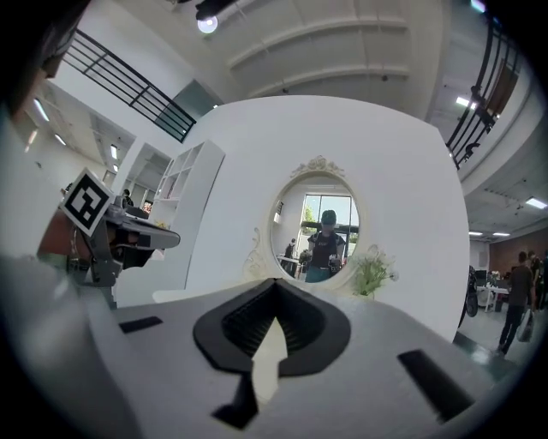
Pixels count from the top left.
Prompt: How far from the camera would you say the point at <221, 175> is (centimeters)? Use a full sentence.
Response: The point at <221, 175> is at a depth of 115.3 centimeters.

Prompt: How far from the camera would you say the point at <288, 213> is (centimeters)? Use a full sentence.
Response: The point at <288, 213> is at a depth of 71.3 centimeters.

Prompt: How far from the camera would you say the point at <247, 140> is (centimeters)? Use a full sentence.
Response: The point at <247, 140> is at a depth of 114.7 centimeters.

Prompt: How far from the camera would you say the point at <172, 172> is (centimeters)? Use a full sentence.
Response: The point at <172, 172> is at a depth of 128.5 centimeters.

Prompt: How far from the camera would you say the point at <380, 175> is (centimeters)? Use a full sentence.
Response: The point at <380, 175> is at a depth of 53.3 centimeters.

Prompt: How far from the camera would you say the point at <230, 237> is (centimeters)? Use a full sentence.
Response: The point at <230, 237> is at a depth of 85.2 centimeters.

